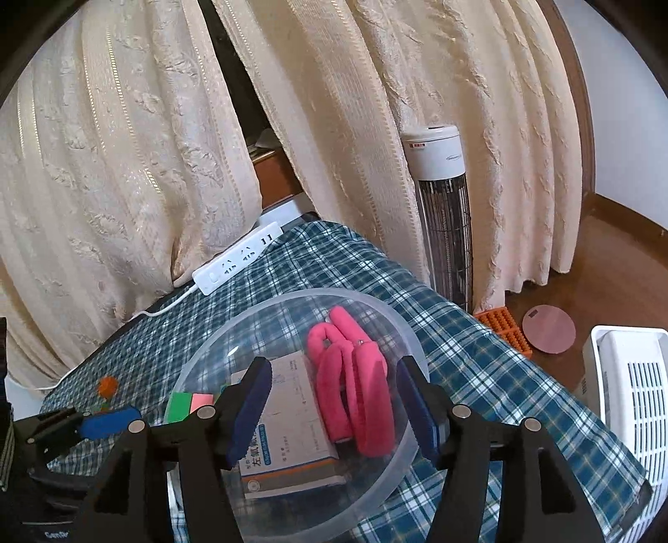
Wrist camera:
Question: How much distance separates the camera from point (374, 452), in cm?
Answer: ~13 cm

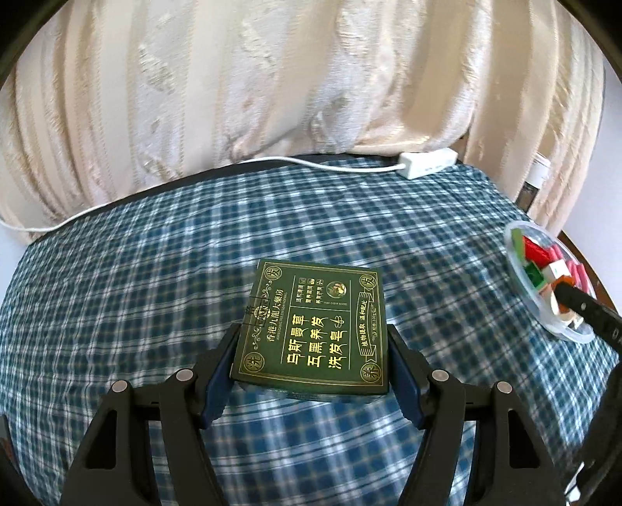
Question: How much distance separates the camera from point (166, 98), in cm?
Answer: ~27 cm

